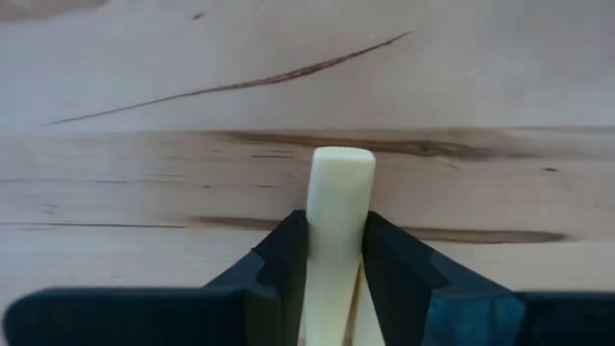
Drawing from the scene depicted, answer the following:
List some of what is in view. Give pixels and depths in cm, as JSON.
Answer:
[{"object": "cream-handled knife", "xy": [340, 183], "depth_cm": 9.5}]

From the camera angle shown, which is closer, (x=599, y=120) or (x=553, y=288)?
(x=599, y=120)

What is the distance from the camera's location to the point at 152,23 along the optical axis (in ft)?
0.29

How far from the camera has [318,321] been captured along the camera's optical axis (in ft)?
0.37

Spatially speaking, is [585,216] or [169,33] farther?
[585,216]

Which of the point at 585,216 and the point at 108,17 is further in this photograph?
the point at 585,216

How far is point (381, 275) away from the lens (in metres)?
0.08

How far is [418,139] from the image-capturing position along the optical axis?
0.10m

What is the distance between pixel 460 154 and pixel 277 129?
0.06 meters

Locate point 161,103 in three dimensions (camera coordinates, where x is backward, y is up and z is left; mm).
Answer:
(-97, 21, 45)

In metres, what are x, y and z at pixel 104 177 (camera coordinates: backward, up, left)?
(-0.104, -0.002, 0.067)

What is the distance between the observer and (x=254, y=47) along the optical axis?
0.09m

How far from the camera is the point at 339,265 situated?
0.339 ft

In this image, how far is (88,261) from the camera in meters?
0.11

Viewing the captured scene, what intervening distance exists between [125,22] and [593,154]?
15.5cm

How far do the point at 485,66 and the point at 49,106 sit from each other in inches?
5.31

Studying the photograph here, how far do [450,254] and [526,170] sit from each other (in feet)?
0.13

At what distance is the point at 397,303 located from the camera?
0.07 m
